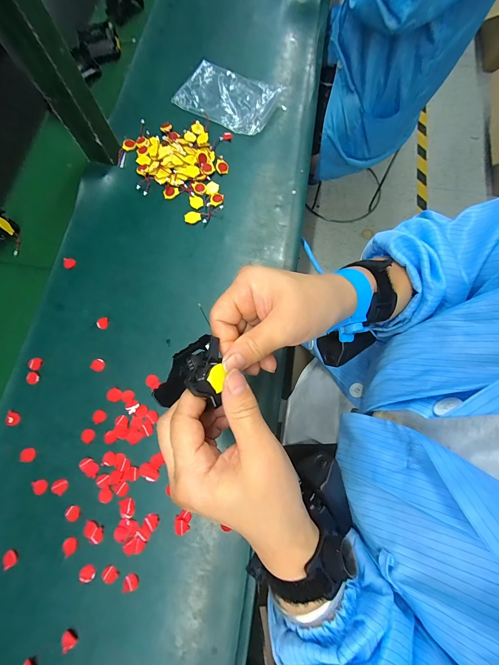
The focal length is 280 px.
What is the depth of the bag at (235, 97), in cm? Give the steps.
Edges: (189, 77), (285, 109)
Actual size ≈ 17.9 cm
Apparent size = √((285 - 189)² + (109 - 77)²) = 101 px
Distance from the camera = focal length · actual size / apparent size = 280 · 17.9 / 101 = 49.6 cm
